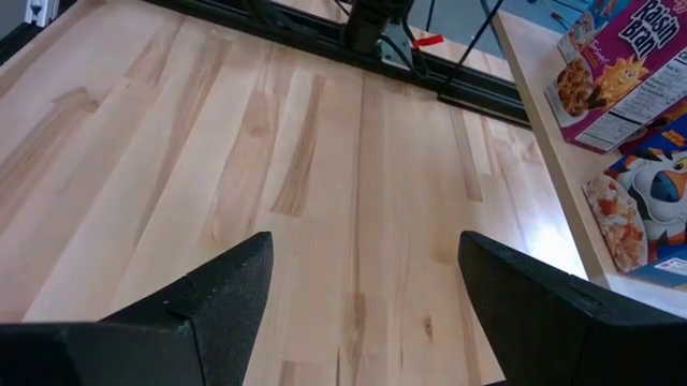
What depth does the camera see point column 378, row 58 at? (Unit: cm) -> 52.2 cm
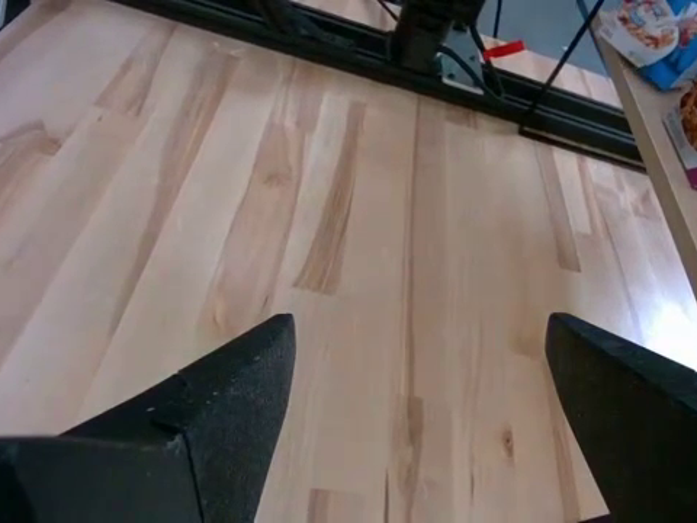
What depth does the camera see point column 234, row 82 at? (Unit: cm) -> 45.7 cm
